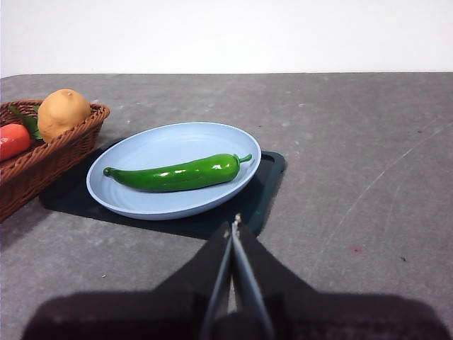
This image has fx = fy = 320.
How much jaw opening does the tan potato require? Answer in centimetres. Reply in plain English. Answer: The span of the tan potato from edge to edge is 6.7 cm.
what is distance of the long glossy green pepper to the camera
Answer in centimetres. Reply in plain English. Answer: The distance from the camera to the long glossy green pepper comes out to 34.3 cm.
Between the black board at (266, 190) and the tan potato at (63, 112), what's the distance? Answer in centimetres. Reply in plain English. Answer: Straight-line distance, the black board to the tan potato: 26.6 cm.
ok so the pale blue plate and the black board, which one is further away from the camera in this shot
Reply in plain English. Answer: Between the pale blue plate and the black board, the greater distance from the camera belongs to the pale blue plate.
